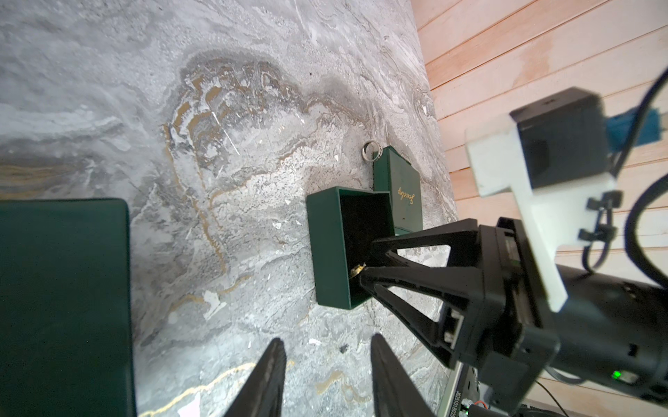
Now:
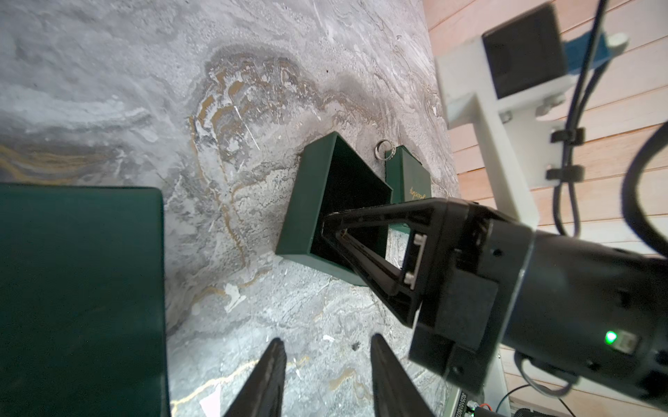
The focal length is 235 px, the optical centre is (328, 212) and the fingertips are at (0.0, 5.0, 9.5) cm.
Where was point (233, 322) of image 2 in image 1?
[213, 329]
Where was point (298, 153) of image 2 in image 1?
[280, 156]
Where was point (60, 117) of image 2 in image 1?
[24, 128]
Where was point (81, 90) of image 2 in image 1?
[47, 101]
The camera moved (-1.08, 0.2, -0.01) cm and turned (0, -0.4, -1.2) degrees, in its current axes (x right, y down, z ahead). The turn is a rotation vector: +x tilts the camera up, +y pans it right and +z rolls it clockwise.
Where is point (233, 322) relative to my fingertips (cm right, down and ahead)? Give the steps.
In image 1: (213, 329)
Lens distortion: small
With the camera's turn undone = (213, 329) rotated by (0, 0.4, 1.2) degrees = (213, 326)
Disparity in x = 213 - 233 = -20 px
Pixels from centre = 213 - 328 = -115 px
Depth = (focal length × move right - pixels from centre × move ahead) / disparity = (235 × (-1.08) - (-115) × (-0.01)) / (-20) = (-253.8 - 1.15) / (-20) = -254.95 / (-20) = 12.7 cm
Right of the camera ≈ -5.2 cm
Down from the camera ≈ 5.6 cm
Offset = (right, down, depth) - fingertips = (-5.2, 5.6, 12.7) - (0.0, 5.0, 9.5) = (-5.2, 0.6, 3.2) cm
Between the fingers? no
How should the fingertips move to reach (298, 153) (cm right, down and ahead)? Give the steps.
In image 1: (280, 156)
Lens distortion: small
With the camera's turn undone = (280, 156) rotated by (0, 0.4, 1.2) degrees = (283, 155)
Disparity in x = 283 - 298 = -15 px
Pixels from centre = 283 - 328 = -45 px
Depth = (focal length × move right - pixels from centre × move ahead) / disparity = (235 × (-1.08) - (-45) × (-0.01)) / (-15) = (-253.8 - 0.45) / (-15) = -254.25 / (-15) = 16.9 cm
Right of the camera ≈ -2.1 cm
Down from the camera ≈ -4.0 cm
Offset = (right, down, depth) - fingertips = (-2.1, -4.0, 16.9) - (0.0, 5.0, 9.5) = (-2.1, -9.0, 7.4) cm
Between the fingers? no
